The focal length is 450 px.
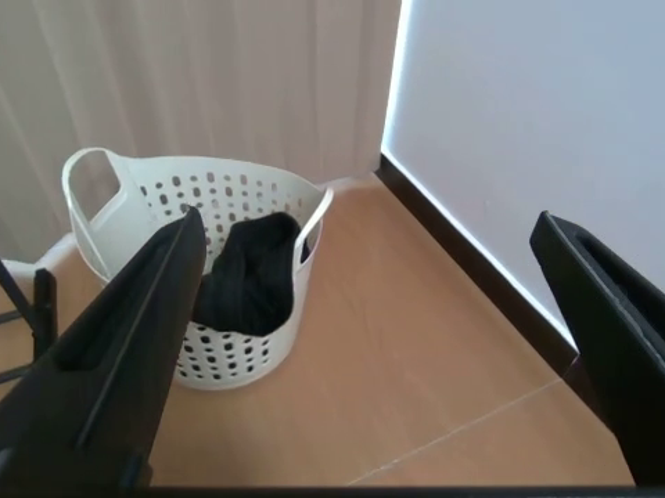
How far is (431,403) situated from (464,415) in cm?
6.6

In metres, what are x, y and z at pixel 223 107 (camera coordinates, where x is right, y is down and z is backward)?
(-0.254, -0.337, -1.070)

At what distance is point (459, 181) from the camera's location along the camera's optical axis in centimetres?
108.1

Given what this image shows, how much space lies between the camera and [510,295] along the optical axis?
101.0 cm

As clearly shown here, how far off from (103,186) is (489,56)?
898mm

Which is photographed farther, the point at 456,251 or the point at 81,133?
the point at 456,251

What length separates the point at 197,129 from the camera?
3.531 ft

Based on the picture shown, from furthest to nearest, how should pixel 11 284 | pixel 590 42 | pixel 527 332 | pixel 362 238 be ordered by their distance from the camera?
pixel 362 238
pixel 527 332
pixel 11 284
pixel 590 42

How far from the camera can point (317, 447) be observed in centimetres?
80.7

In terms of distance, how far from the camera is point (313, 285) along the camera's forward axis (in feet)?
3.595

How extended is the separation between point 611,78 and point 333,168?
2.623ft

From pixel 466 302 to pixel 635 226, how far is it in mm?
435

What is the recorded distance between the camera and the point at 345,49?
110.9 centimetres

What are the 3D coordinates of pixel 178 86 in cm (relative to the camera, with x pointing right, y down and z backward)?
(-33.5, -35.7, -98.8)

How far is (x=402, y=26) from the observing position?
1.121 meters

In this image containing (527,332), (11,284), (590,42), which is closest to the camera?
(590,42)

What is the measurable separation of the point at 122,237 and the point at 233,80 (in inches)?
17.38

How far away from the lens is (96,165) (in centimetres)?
102.1

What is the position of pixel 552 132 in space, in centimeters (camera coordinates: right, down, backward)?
(39.6, -21.0, -79.9)

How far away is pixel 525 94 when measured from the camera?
0.829m

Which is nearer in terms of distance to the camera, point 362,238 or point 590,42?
point 590,42

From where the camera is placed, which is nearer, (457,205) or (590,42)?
(590,42)

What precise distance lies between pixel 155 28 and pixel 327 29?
15.14 inches
